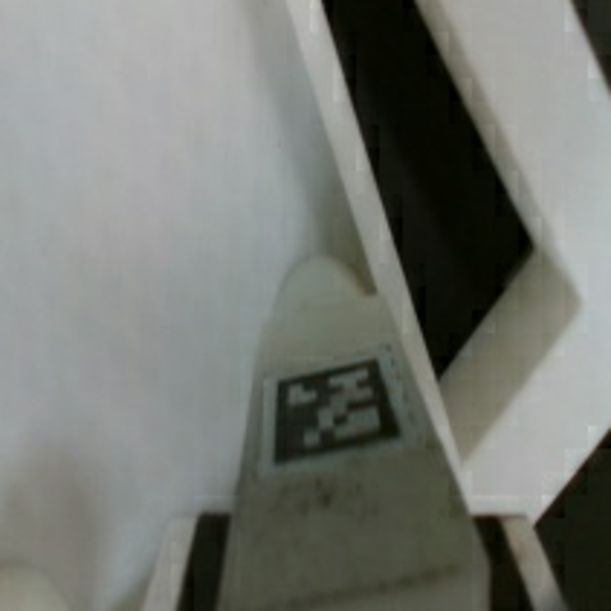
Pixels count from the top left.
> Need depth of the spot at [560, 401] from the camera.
roughly 11.3 centimetres
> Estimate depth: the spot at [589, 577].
roughly 15.1 centimetres
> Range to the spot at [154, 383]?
roughly 12.8 centimetres
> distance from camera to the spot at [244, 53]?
roughly 12.5 centimetres
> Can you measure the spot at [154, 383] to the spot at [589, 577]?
roughly 14.4 centimetres
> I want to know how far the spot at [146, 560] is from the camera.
roughly 13.8 centimetres
